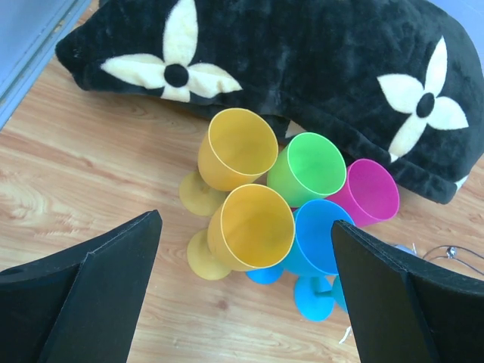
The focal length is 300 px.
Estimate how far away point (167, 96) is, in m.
0.374
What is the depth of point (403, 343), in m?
0.079
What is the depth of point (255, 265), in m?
0.291
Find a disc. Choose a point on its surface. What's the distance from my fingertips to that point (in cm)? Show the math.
Where the fingertips would meet: at (245, 221), depth ≈ 14.9 cm
Disc: at (206, 266), depth ≈ 41.9 cm
Forward = object depth - fingertip depth = 41.9 - 14.9 = 27.0 cm
Right of the fingertips ≈ -5.7 cm
Down from the fingertips ≈ 9.8 cm
Total distance = √(forward² + right² + down²) = √(27.0² + (-5.7)² + 9.8²) = 29.3 cm
